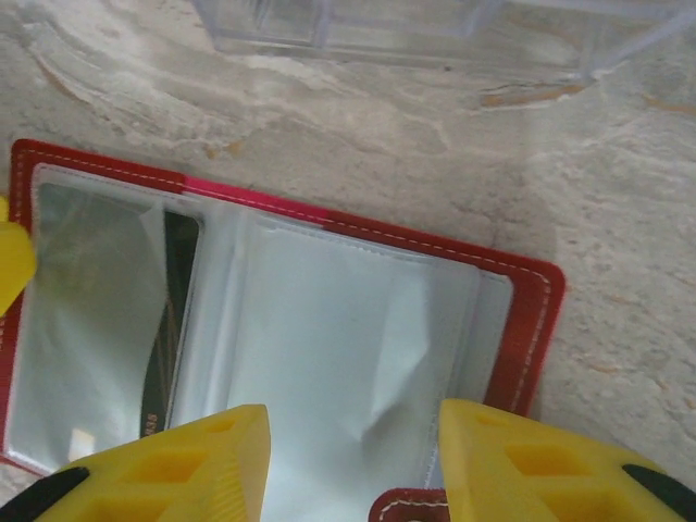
Depth-wise, along the approach, the card at (175, 315) lies in front of the fingers by 3 centimeters.
For the fingers to line up with the card at (175, 315), the hand should shift 5 centimeters left.
